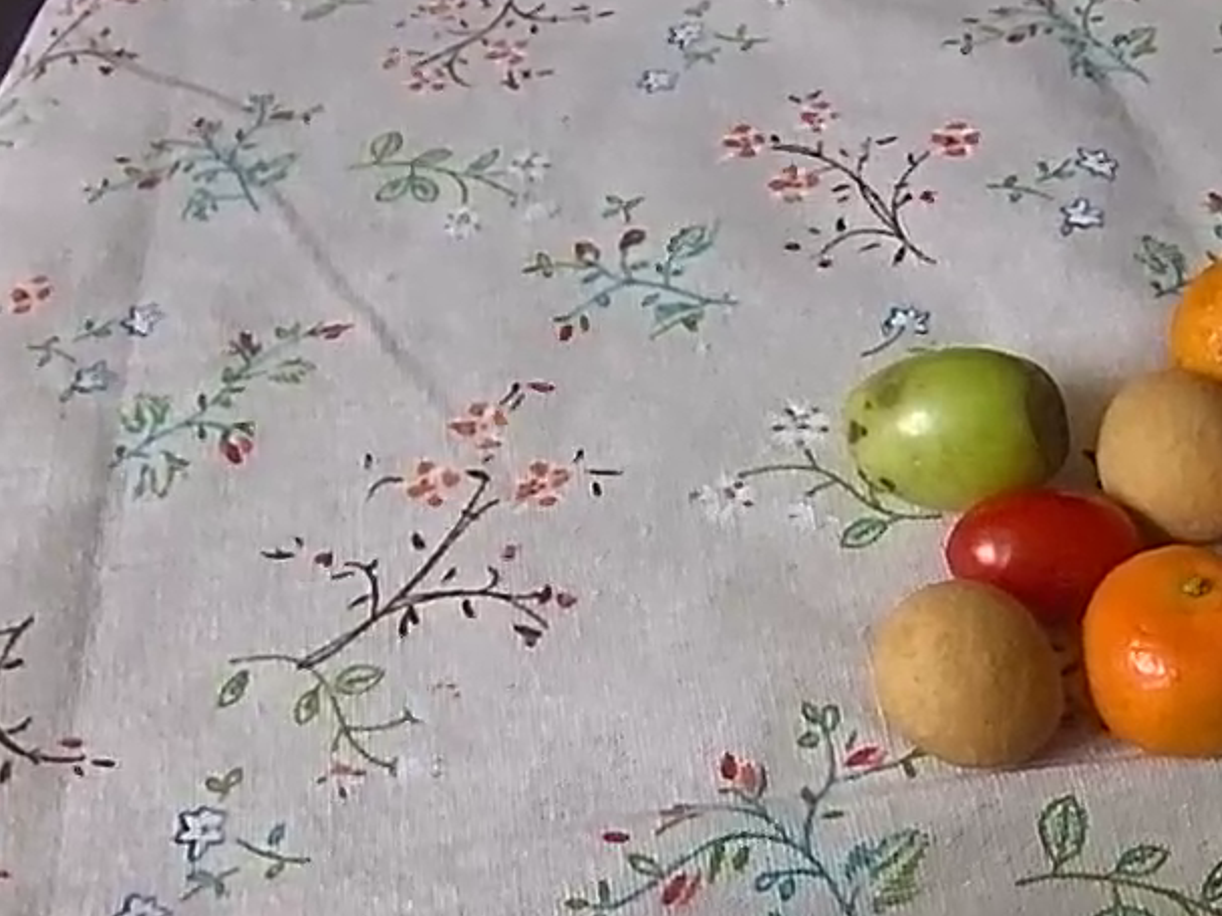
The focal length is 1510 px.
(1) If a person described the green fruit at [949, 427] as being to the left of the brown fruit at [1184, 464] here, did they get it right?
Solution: yes
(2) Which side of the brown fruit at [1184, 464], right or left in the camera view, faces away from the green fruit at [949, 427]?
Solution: right
